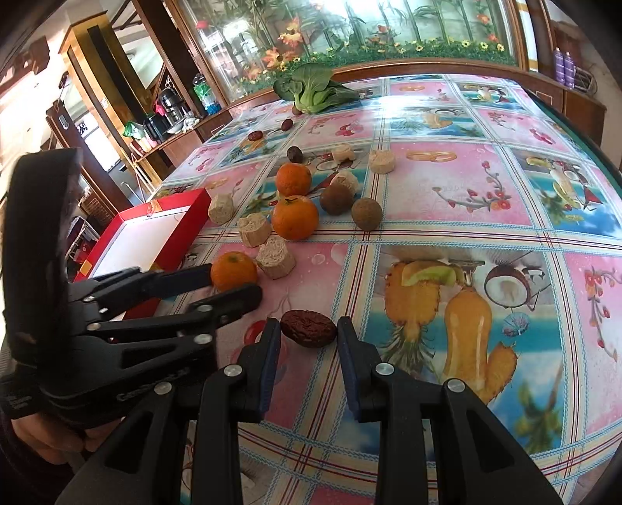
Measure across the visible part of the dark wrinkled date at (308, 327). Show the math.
True size ≈ 2.0 cm
Endpoints: (306, 348), (310, 310)
Size in pixels = √((310 − 306)² + (348 − 310)²) = 38 px
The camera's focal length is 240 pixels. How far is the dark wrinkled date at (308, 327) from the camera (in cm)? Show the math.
Distance from the camera = focal length × true size ÷ size in pixels = 240 × 2.0 ÷ 38 = 12.6 cm
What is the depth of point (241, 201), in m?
0.263
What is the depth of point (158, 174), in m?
1.766
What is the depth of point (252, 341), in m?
0.144
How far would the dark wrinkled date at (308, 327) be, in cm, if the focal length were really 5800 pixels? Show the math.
Distance from the camera = focal length × true size ÷ size in pixels = 5800 × 2.0 ÷ 38 = 305.3 cm
